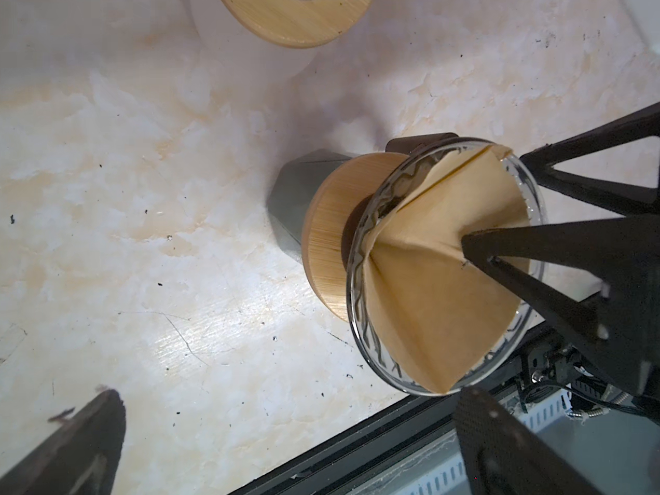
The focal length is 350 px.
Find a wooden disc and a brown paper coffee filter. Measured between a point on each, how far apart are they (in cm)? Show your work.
Wooden disc: at (360, 174), depth ≈ 19.8 cm
Brown paper coffee filter: at (440, 311), depth ≈ 18.0 cm
Gap across the image ≈ 7.7 cm
Depth gap = 19.8 − 18.0 = 1.8 cm
Distance = √(gap across the image² + depth gap²) = √(7.7² + 1.8²) = 7.9 cm
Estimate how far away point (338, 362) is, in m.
0.336
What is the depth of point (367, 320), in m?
0.143
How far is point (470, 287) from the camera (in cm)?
18.1
